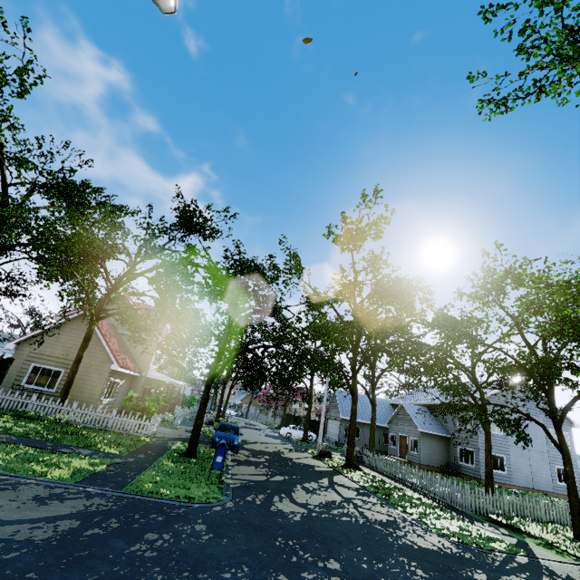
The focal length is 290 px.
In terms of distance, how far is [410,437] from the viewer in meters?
29.4

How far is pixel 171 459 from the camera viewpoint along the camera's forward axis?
12547 millimetres

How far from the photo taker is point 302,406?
74625 millimetres

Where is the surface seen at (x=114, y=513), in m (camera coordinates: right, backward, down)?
(-3.96, -6.54, 5.04)

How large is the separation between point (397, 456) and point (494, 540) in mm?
23601

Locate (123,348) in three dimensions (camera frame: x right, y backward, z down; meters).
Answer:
(-13.20, -23.02, 4.64)

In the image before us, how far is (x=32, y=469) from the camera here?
8.01 metres

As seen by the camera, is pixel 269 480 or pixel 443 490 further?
pixel 443 490

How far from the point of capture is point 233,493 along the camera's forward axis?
970 cm

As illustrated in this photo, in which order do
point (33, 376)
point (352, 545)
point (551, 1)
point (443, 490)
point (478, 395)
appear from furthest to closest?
point (478, 395) → point (33, 376) → point (443, 490) → point (551, 1) → point (352, 545)

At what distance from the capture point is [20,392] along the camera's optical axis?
54.1ft

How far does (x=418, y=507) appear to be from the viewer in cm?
1254

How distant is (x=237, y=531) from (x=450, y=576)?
503 cm

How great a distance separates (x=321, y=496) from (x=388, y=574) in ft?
18.9

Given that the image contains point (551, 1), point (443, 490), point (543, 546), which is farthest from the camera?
point (443, 490)

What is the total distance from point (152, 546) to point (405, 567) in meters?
5.63

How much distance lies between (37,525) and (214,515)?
377cm

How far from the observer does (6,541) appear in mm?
4777

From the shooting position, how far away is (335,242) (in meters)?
16.5

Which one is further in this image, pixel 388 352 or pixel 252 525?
pixel 388 352

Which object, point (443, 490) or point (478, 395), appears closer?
point (443, 490)

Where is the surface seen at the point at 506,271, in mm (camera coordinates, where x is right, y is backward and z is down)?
(8565, -11492, -736)

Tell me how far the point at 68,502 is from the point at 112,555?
8.74 ft
